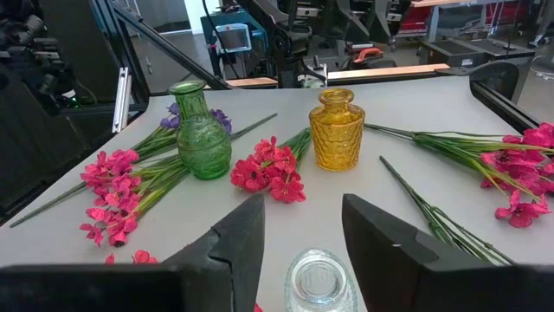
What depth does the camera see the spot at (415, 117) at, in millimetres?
488mm

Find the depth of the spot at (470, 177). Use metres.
0.346m

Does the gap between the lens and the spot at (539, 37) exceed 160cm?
yes

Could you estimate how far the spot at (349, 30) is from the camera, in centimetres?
38.7cm

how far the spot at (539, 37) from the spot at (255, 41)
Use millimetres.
3158mm

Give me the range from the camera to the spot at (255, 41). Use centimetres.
258.1cm

